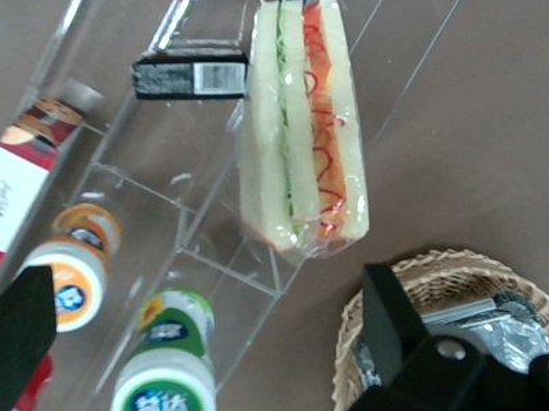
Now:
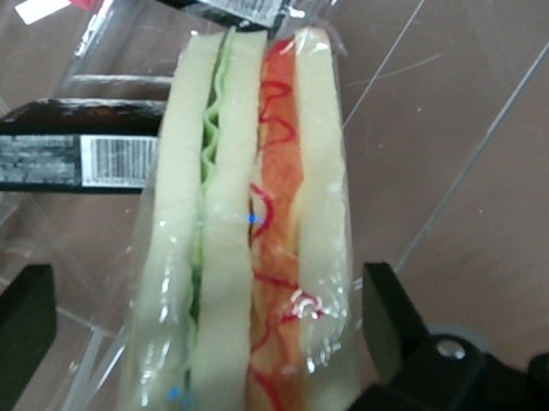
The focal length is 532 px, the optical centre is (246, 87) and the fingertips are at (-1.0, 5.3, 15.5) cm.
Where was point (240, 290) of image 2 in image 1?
[305, 115]
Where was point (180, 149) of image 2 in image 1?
[268, 55]
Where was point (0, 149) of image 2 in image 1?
[147, 72]
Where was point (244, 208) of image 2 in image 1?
[302, 82]
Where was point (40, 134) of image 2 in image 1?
[169, 63]
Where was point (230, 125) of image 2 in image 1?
[290, 45]
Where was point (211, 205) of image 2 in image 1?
[286, 80]
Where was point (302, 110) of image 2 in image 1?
[326, 37]
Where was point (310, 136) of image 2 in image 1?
[332, 49]
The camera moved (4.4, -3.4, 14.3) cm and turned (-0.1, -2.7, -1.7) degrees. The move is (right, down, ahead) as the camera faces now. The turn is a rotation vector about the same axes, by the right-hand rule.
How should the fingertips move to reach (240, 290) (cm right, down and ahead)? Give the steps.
In image 1: (305, 115)
Lens distortion: small
Without the rotation = (305, 115) rotated by (0.1, 2.7, 1.7) degrees = (330, 116)
Disparity in y = 116 - 290 = -174 px
Pixels from centre = 116 - 87 = 29 px
Depth = (focal length * move down - pixels from centre * move ahead) / disparity = (532 * (-3.4) - 29 * 14.3) / (-174) = (-1808.8 - 414.7) / (-174) = -2223.5 / (-174) = 12.8 cm
Right of the camera = (x - centre x) * depth / focal length = (240 - 246) * 12.8 / 532 = -0.1 cm
Down from the camera = (y - centre y) * depth / focal length = (290 - 87) * 12.8 / 532 = 4.9 cm
From the fingertips = (right, down, depth) - fingertips = (-0.1, 4.9, 12.8) - (-1.0, 5.3, 15.5) = (0.9, -0.4, -2.7) cm
Would the fingertips close on that exact spot? maybe
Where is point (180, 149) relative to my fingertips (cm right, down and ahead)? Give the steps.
In image 1: (268, 55)
Lens distortion: small
Without the rotation = (268, 55) rotated by (0.1, 2.7, 1.7) degrees = (294, 55)
Disparity in x = 294 - 180 = 114 px
Pixels from centre = 294 - 246 = 48 px
Depth = (focal length * move right - pixels from centre * move ahead) / disparity = (532 * 4.4 - 48 * 14.3) / 114 = (2340.8 - 686.4) / 114 = 1654.4 / 114 = 14.5 cm
Right of the camera = (x - centre x) * depth / focal length = (180 - 246) * 14.5 / 532 = -1.8 cm
Down from the camera = (y - centre y) * depth / focal length = (149 - 87) * 14.5 / 532 = 1.7 cm
From the fingertips = (right, down, depth) - fingertips = (-1.8, 1.7, 14.5) - (-1.0, 5.3, 15.5) = (-0.8, -3.6, -1.0) cm
Would the fingertips close on that exact spot? no
